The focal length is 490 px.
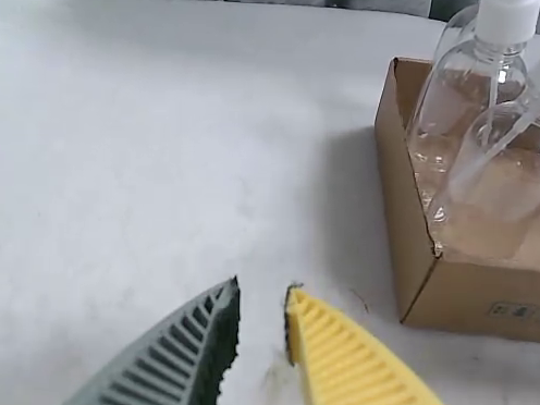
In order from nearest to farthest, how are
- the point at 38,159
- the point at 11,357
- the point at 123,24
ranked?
the point at 11,357, the point at 38,159, the point at 123,24

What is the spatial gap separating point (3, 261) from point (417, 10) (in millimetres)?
381

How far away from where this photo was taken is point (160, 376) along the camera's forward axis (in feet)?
0.304

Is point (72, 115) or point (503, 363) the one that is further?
point (72, 115)

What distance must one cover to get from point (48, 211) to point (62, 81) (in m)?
0.110

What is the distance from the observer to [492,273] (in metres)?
0.184

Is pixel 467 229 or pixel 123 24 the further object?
pixel 123 24

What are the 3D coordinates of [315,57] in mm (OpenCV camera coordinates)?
(33, -107, 359)

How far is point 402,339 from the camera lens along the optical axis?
0.695ft

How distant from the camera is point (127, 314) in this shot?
0.208 meters

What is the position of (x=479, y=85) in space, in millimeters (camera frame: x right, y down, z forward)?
(85, -47, 197)

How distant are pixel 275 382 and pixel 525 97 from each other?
140mm

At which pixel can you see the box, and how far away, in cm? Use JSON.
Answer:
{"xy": [493, 295], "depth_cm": 19.4}

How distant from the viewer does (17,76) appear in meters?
0.308

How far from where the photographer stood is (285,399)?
7.49 inches

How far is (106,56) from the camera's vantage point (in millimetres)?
334

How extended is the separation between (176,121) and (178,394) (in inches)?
8.88

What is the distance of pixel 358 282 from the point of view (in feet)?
0.752
